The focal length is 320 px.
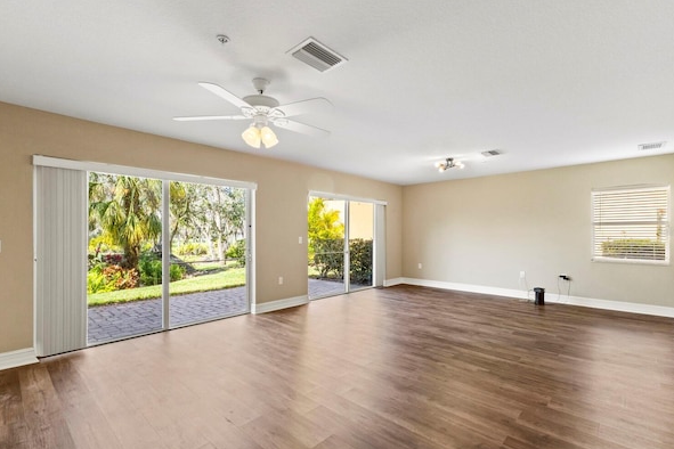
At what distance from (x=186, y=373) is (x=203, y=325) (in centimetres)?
161

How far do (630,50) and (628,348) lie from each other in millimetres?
3285

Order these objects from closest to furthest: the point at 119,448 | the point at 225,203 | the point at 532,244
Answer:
the point at 119,448 → the point at 225,203 → the point at 532,244

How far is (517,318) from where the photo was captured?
501 cm

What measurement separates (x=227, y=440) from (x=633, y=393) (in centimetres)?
319

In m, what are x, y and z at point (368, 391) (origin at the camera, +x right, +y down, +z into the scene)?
(0.27, 1.40, 2.66)

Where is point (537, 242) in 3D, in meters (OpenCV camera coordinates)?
(3.97, 0.36, 6.38)

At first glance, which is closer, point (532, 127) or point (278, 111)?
point (278, 111)

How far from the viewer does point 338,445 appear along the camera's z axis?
1.98 m

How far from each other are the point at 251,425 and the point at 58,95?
3.41m

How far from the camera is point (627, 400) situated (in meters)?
2.52

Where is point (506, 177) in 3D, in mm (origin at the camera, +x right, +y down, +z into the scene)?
(3587, -991, 6850)

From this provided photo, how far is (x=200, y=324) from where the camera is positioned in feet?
15.1

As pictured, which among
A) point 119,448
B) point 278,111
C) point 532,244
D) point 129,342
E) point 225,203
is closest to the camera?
point 119,448

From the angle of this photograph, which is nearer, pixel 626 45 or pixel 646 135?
pixel 626 45

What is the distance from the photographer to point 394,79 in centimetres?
273

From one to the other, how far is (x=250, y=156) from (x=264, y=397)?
3.80 m

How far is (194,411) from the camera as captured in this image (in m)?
2.35

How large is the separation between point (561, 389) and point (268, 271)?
417 centimetres

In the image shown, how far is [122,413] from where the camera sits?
2.33 meters

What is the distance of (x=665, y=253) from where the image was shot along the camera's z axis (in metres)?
5.20

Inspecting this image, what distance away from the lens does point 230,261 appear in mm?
5157

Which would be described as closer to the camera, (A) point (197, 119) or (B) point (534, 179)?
(A) point (197, 119)
